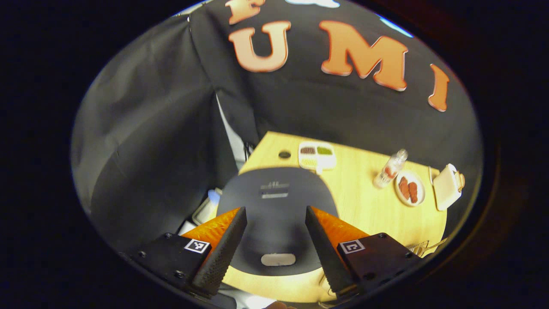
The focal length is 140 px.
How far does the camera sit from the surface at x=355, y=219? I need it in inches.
13.6 in
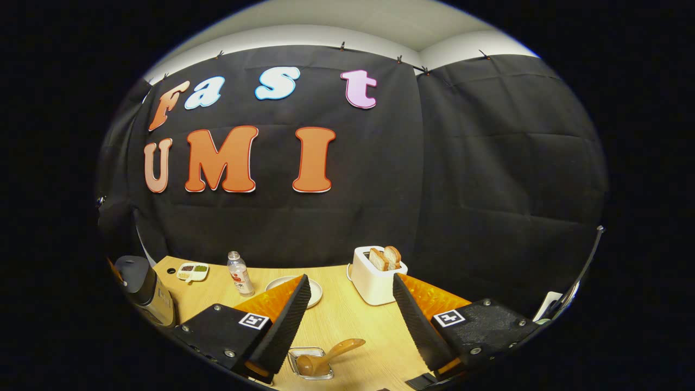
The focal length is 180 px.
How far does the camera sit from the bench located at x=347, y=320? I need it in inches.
16.4 in
